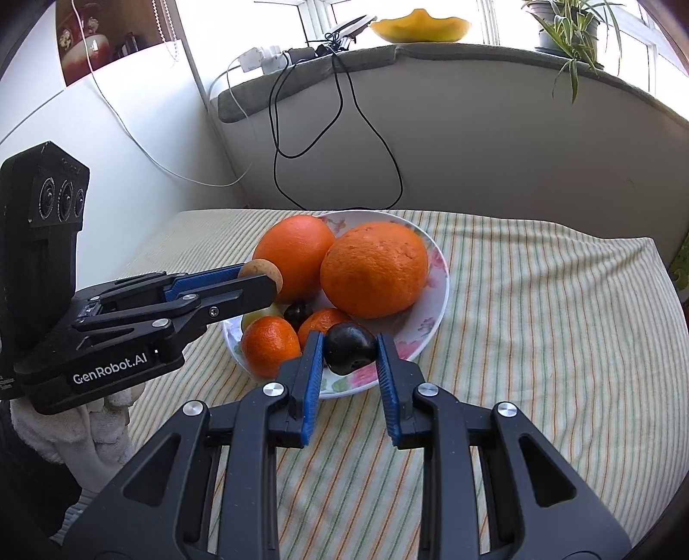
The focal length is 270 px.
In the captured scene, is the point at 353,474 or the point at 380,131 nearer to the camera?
the point at 353,474

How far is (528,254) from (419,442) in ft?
0.707

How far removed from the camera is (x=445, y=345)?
6.84 inches

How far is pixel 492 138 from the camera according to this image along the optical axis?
34.8 cm

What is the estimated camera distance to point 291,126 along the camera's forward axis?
46.7cm

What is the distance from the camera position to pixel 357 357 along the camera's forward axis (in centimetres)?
11.3

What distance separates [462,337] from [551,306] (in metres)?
0.085

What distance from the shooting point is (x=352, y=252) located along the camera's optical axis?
0.513 ft

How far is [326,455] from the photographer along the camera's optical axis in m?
0.137

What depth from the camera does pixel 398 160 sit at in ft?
1.483

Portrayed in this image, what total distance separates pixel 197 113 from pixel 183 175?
16.2 cm

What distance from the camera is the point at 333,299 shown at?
170 mm

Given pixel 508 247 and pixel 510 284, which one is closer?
pixel 510 284

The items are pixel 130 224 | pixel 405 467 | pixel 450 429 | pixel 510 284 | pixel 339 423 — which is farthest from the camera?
pixel 130 224

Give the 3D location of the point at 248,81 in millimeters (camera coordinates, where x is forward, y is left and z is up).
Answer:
(425, 206, 404)

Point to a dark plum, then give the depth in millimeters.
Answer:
[349,348], 113 millimeters

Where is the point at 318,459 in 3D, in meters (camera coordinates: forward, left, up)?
(0.135, 0.018, -0.116)

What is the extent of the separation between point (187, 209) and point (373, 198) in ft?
1.391
